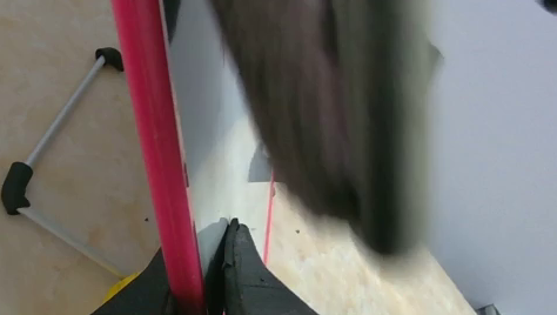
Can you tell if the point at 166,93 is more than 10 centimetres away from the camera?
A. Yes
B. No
B. No
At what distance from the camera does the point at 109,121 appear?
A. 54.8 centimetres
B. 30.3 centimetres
B. 30.3 centimetres
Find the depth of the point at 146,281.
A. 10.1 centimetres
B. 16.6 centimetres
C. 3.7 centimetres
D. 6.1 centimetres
A. 10.1 centimetres
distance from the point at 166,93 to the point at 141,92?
0.4 centimetres
